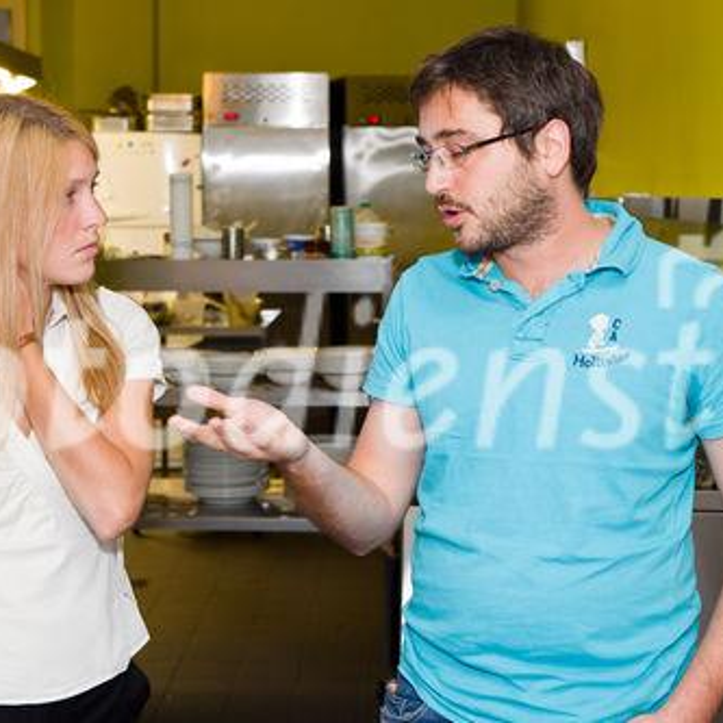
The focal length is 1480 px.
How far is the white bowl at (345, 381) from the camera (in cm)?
377.5
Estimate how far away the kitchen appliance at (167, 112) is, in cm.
896.1
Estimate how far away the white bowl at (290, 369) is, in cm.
379.9
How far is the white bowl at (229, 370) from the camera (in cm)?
378.7
